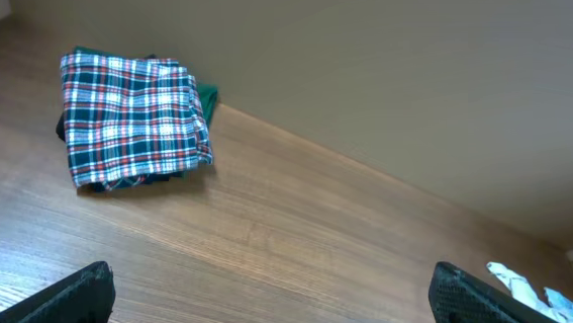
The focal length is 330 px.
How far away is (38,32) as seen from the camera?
0.672 m

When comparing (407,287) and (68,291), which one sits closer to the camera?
(68,291)

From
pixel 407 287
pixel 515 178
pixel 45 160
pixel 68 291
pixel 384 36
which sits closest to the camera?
pixel 68 291

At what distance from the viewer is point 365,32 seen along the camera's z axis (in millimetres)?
594

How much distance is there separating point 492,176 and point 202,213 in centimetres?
70.1

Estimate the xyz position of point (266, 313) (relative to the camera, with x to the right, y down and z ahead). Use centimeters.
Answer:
(-3.3, 24.2, 52.2)

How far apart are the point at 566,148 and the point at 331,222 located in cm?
53.3

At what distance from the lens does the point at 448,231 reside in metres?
0.830

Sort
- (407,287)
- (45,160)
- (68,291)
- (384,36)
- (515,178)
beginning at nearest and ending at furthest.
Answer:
(68,291), (45,160), (384,36), (407,287), (515,178)

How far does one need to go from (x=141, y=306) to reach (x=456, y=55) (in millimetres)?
663

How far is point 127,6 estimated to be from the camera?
2.057 feet

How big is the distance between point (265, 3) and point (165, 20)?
8.21 inches

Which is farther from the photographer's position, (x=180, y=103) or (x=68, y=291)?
(x=180, y=103)

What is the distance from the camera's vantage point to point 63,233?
467mm

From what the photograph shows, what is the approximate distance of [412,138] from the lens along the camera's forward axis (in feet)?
2.504

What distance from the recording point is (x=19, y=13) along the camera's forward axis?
26.46 inches

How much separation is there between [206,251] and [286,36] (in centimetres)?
41.6

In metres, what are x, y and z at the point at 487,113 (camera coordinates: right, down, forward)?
(0.414, -0.098, 0.684)

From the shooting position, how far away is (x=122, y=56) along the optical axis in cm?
71.4

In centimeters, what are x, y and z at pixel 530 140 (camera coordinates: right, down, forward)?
(52.5, -4.6, 71.8)

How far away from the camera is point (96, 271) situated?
85 millimetres

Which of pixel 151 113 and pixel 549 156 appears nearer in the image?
pixel 151 113

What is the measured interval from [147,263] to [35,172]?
23.1 cm
